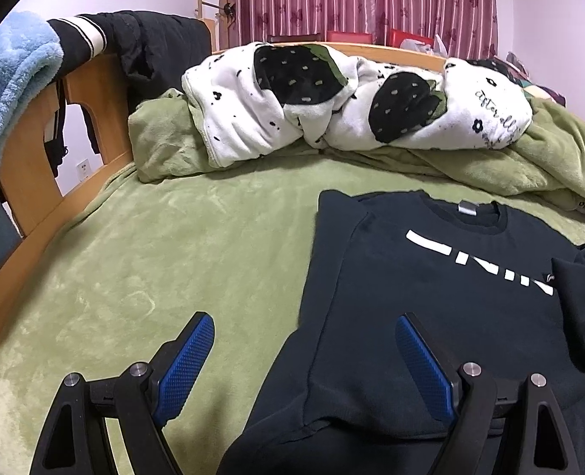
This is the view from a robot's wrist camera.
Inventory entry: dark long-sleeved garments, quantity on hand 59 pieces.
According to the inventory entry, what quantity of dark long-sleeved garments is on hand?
The inventory entry records 59 pieces on hand.
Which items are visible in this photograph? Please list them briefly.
Dark garment, green bed cover, patterned blanket with pompom trim, wooden bed frame, light blue towel, curtains, gripper fingers.
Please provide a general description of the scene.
The photograph shows a bed with a wooden frame and a green cover, on which a dark garment with pale marks across it has been spread out. A white and black blanket with a pompom edge lies towards the far side, and dark fabric and a light blue towel hang over the frame at the left. Two blue-tipped gripper fingers are visible in the foreground.
Which lies at a shorter distance from the camera: the black jacket @ <152, 48> or the spot at pixel <496, 356>?
The spot at pixel <496, 356>
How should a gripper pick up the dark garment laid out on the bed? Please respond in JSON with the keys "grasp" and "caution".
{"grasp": "Pinch a fold of the fabric near an edge and lift slowly.", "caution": "Avoid catching the bed cover underneath."}
